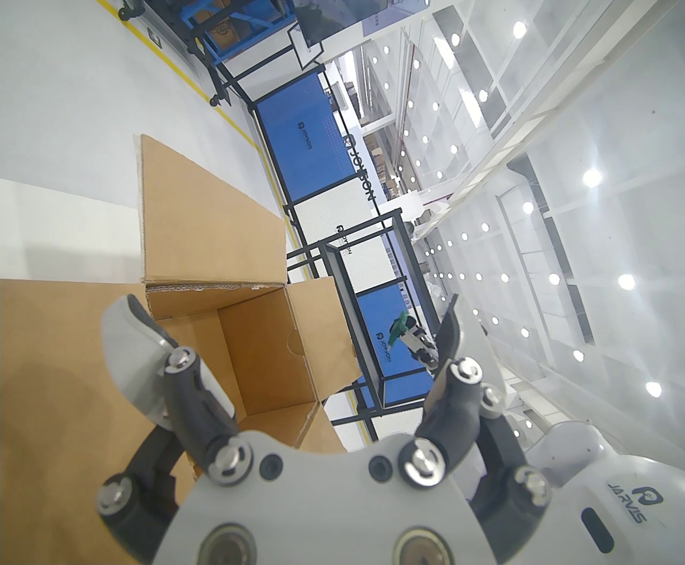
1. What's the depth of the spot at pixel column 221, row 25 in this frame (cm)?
It's 227.4cm away.
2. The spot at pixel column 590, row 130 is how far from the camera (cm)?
313.4cm from the camera.
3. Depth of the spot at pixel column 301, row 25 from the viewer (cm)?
The camera is 203.5cm from the spot at pixel column 301, row 25.
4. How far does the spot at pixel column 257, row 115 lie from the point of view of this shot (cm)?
Somewhere near 326.3cm.
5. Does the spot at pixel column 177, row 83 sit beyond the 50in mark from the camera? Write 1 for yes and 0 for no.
1
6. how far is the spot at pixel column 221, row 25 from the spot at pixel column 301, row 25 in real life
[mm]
Straight line: 883mm.
